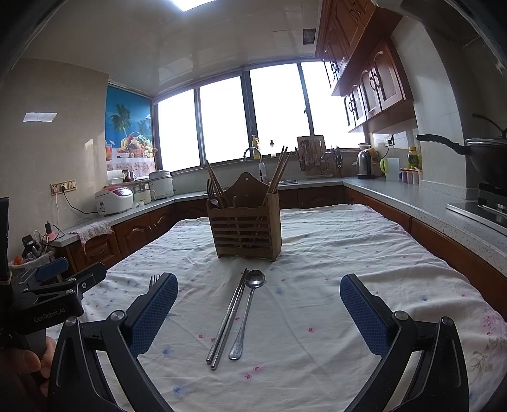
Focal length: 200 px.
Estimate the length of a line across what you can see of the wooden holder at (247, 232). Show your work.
Actual span ~ 15.2 cm
Edge pixels: (213, 235), (280, 225)
Span in the image = sqrt((280 - 213)**2 + (235 - 225)**2) = 68 px
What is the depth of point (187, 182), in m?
2.218
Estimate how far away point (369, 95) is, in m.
1.024
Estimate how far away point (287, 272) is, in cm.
34.2
